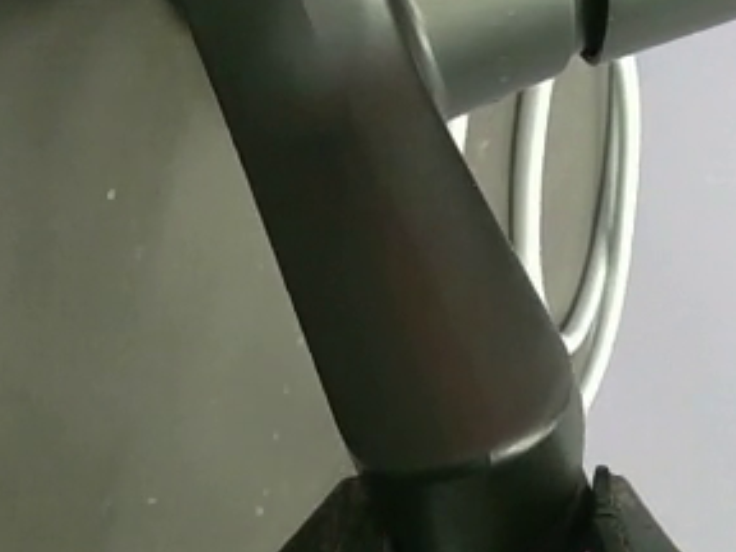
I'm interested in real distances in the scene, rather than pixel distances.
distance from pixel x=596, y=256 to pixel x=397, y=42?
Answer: about 59.3 cm
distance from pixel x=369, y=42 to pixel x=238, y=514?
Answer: about 18.8 cm
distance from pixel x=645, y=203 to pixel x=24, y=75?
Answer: about 69.4 cm
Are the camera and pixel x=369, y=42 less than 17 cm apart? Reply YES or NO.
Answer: YES
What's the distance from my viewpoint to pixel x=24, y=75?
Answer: about 19.6 cm
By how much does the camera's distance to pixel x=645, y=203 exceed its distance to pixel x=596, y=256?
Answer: about 12.8 cm
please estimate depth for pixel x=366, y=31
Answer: about 12.1 cm
